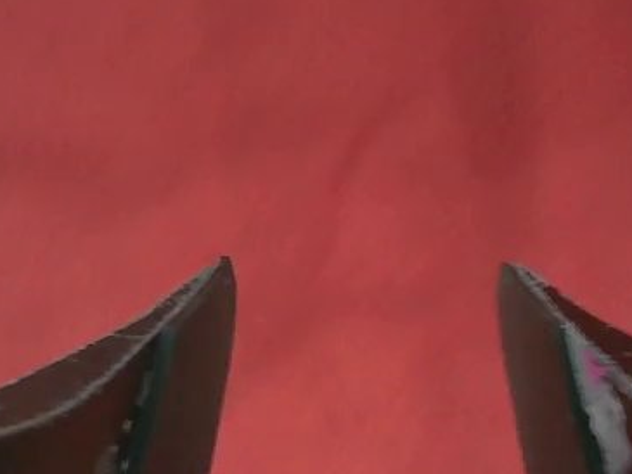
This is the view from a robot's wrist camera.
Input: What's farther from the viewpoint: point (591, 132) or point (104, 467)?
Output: Point (591, 132).
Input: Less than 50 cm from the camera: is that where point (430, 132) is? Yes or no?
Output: Yes.
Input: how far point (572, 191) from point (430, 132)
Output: 5.8 cm.
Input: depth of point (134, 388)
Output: 8.9 cm.
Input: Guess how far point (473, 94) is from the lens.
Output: 24.8 cm.
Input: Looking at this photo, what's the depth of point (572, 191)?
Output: 24.5 cm.
